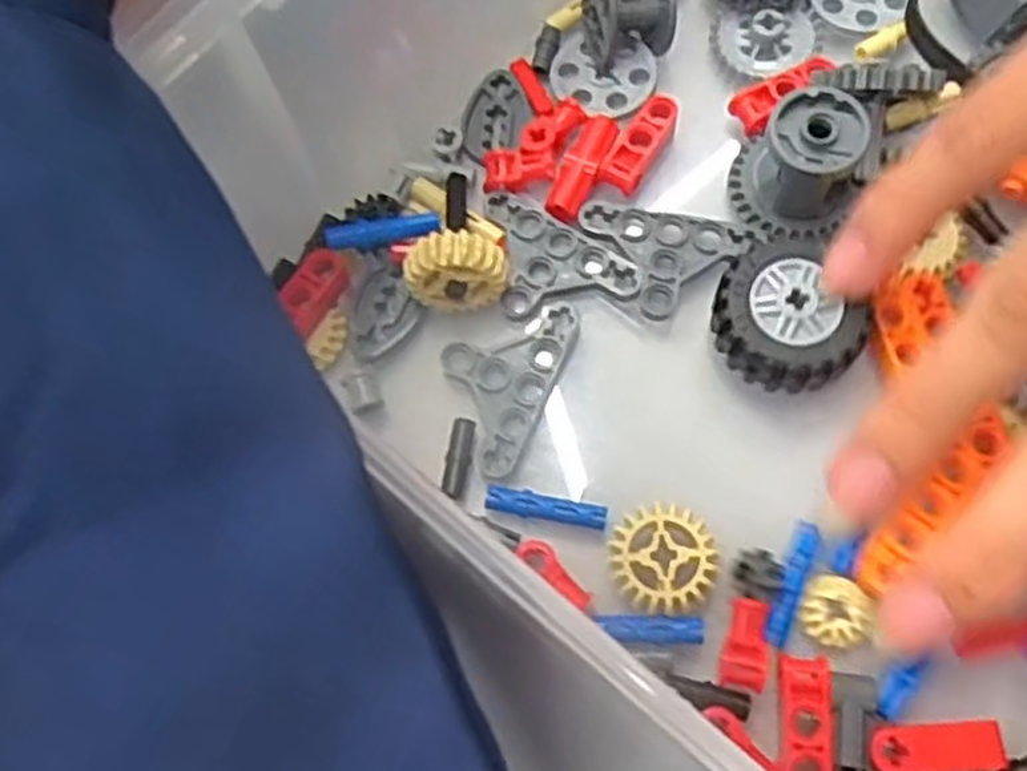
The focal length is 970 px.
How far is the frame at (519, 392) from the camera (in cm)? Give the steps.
Endpoints: (455, 341), (504, 481)
Physical size: about 3.0 cm
Size in pixels = sqrt((504 - 455)^2 + (481 - 341)^2) = 148 px
Distance = focal length * physical size / size in pixels = 970 * 3.0 / 148 = 19.7 cm
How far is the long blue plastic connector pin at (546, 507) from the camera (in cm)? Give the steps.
Endpoints: (485, 497), (607, 517)
Physical size: about 2.4 cm
Size in pixels = sqrt((607 - 485)^2 + (517 - 497)^2) = 124 px
Distance = focal length * physical size / size in pixels = 970 * 2.4 / 124 = 18.8 cm
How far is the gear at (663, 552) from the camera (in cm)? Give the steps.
Endpoints: (607, 557), (720, 557)
Physical size: about 2.1 cm
Size in pixels = 720 - 607 = 113 px
Distance = focal length * physical size / size in pixels = 970 * 2.1 / 113 = 18.0 cm
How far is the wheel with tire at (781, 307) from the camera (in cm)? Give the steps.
Endpoints: (710, 315), (871, 315)
Physical size: about 3.2 cm
Size in pixels = 871 - 710 = 161 px
Distance = focal length * physical size / size in pixels = 970 * 3.2 / 161 = 19.3 cm
